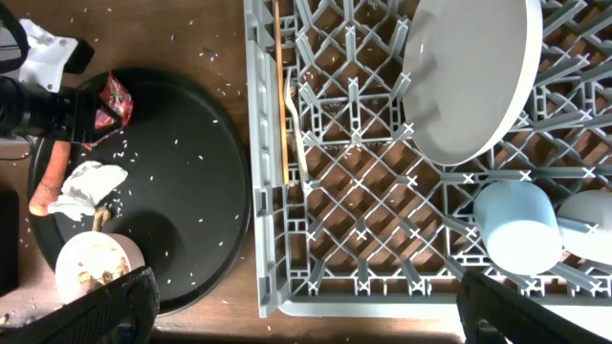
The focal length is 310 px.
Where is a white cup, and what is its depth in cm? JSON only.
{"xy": [514, 218], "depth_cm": 28.8}
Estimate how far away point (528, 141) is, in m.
0.37
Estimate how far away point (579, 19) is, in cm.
36.7
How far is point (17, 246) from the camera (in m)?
0.51
